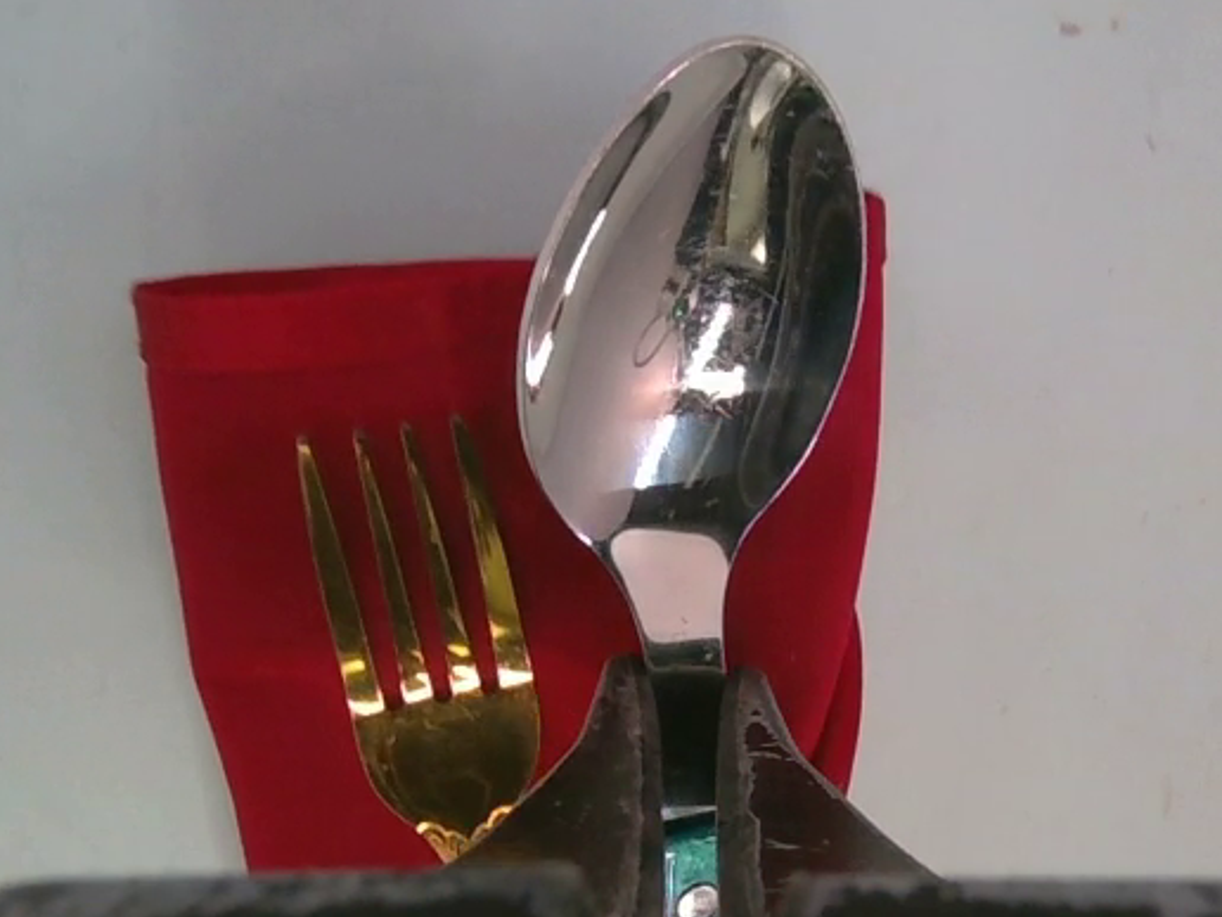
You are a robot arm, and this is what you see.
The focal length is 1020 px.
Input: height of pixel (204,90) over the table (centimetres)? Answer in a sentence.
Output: Pixel (204,90) is 0.0 cm above the table.
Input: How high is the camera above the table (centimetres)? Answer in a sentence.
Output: The lens's height over the table is 15.8 cm.
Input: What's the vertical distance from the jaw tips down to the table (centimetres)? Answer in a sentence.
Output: The fingertips are 1.9 cm off the table.
